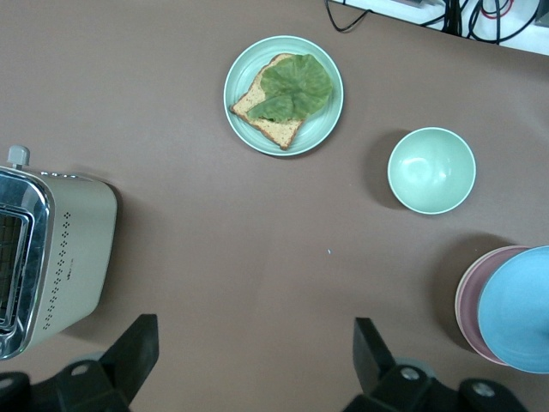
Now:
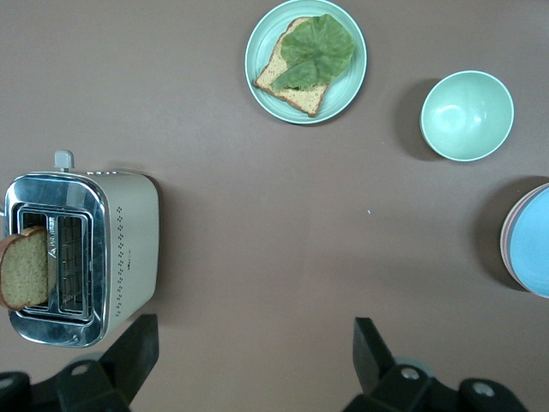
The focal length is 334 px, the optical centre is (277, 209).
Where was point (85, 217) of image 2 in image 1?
[26, 218]
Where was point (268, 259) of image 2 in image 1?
[222, 287]
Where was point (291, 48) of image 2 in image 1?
[271, 81]
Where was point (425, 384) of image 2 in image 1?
on the gripper
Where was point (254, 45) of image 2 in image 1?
[236, 73]
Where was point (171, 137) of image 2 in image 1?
[140, 149]
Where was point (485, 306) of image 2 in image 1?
[434, 362]
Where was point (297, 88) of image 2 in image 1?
[272, 120]
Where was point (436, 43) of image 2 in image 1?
[410, 97]
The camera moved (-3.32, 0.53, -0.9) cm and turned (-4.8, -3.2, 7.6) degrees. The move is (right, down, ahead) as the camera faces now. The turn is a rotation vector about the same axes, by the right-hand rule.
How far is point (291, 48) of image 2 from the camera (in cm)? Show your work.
Same point in image 1: (271, 81)
Lens distortion: small
Corrected for the turn = (271, 81) rotated by (4.8, 3.2, -7.6) degrees = (270, 49)
Shift in x = 270 - 291 = -21 px
Pixels from centre = 270 - 277 = -7 px
Depth = (focal length · move right - pixels from centre · move ahead) / shift = (334 · (-3.32) - (-7) · (-0.9)) / (-21) = (-1108.88 - 6.3) / (-21) = -1115.18 / (-21) = 53.1 cm
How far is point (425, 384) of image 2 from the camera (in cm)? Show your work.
Same point in image 1: it moves with the camera, so can't triangulate
Depth ≈ 10.0 cm
